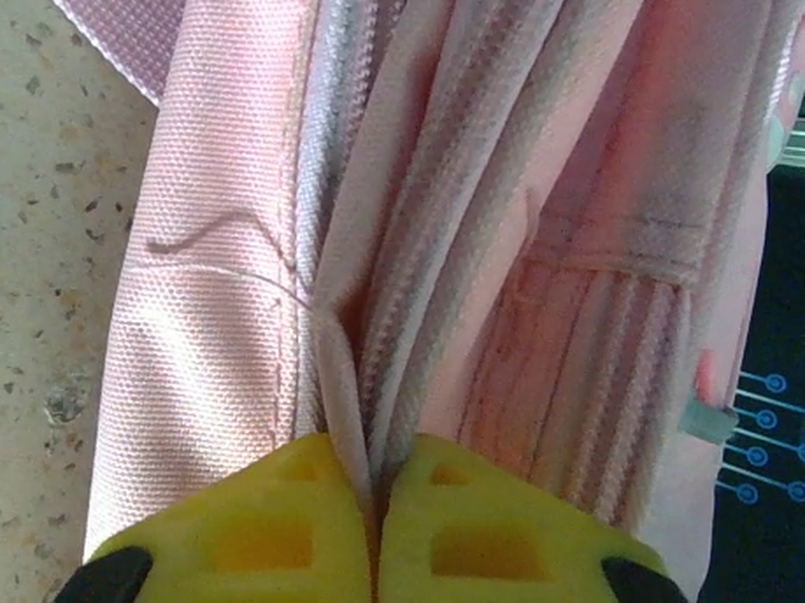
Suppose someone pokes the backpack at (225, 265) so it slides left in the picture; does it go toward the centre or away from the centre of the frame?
away from the centre
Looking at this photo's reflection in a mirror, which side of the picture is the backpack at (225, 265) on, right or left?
right
